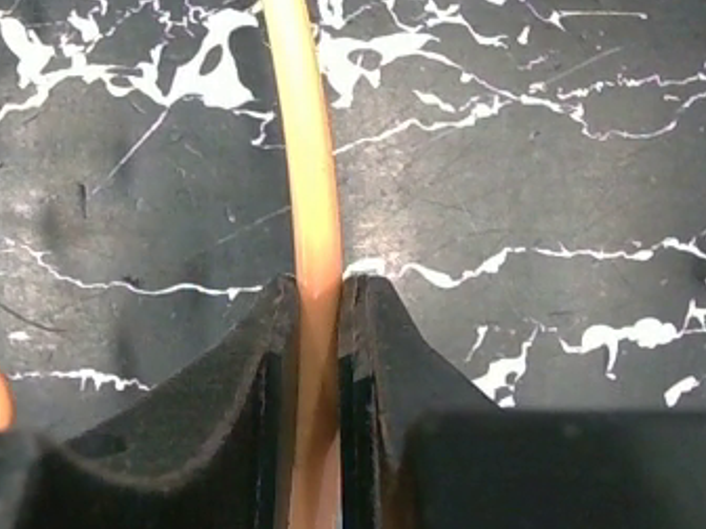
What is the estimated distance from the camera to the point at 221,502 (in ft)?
0.236

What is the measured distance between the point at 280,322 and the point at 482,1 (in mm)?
147

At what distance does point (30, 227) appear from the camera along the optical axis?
0.748 ft

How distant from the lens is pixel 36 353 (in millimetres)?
232

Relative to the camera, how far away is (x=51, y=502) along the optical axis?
0.042 metres

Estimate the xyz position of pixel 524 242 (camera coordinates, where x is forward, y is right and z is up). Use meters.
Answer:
(0.238, 0.050, 0.007)

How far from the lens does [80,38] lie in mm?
224

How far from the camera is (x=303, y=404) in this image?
134 millimetres

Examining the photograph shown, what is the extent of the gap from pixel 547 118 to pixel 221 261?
101 mm

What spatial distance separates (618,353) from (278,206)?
10.8cm

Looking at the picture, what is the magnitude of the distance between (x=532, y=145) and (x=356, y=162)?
2.02 inches

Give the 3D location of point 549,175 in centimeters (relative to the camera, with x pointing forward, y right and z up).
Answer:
(23.7, 5.7, 2.6)

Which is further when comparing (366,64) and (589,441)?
(366,64)

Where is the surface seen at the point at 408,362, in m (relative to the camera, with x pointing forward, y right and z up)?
(0.100, 0.007, -0.011)

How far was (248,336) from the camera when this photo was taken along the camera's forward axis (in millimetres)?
110

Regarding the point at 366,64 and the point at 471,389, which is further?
the point at 366,64

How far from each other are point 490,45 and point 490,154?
0.031 meters

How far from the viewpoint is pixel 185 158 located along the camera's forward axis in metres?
0.229

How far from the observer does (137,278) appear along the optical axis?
0.760 feet

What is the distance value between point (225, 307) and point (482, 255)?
7.4 centimetres

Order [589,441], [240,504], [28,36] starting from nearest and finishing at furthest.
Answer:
1. [589,441]
2. [240,504]
3. [28,36]

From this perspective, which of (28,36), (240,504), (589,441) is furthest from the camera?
(28,36)
